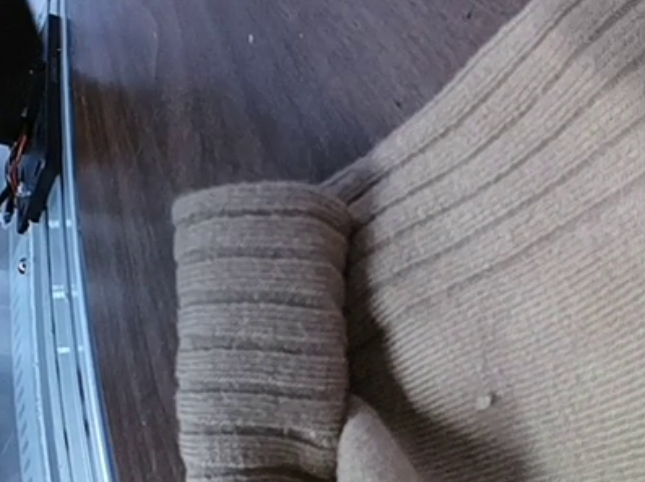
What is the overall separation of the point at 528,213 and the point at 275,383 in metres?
0.041

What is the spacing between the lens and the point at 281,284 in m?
0.080

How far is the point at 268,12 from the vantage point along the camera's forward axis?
0.130 metres

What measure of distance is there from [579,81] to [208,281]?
0.197 ft

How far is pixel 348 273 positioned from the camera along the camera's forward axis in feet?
0.303

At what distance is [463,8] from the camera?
0.274ft

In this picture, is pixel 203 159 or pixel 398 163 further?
pixel 203 159

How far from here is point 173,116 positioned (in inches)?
6.55

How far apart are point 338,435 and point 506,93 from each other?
0.054 m

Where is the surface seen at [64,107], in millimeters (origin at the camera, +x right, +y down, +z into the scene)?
(-152, -81, 297)

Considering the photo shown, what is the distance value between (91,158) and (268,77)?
0.140 m

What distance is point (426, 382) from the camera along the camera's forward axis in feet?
0.252

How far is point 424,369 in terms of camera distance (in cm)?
7.7

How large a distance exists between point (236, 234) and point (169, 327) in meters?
0.075

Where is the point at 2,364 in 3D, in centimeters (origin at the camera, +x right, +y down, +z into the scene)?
(-21.7, 8.5, 32.6)

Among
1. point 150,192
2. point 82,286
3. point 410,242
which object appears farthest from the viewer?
point 82,286

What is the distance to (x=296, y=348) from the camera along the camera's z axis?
0.077 m

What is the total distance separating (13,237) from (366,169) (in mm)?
337

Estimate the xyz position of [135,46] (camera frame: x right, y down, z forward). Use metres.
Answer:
(-0.076, -0.082, 0.210)

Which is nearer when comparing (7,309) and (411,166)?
(411,166)

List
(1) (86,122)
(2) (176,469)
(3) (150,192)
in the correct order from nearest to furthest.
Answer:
1. (2) (176,469)
2. (3) (150,192)
3. (1) (86,122)

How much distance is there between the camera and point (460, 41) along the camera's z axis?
0.084 metres

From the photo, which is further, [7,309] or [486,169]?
[7,309]
